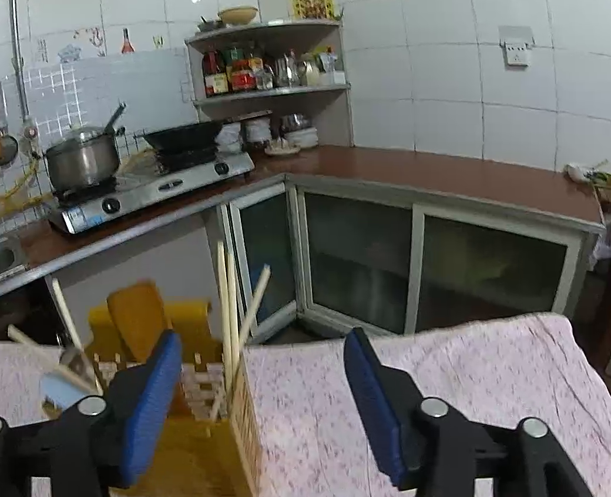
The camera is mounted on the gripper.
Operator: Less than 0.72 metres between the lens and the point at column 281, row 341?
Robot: no
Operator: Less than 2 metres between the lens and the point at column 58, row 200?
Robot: yes
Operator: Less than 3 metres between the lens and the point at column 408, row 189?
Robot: yes
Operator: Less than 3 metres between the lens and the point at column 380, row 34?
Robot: yes
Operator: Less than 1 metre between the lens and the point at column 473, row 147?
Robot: no
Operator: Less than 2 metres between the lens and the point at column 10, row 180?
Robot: yes
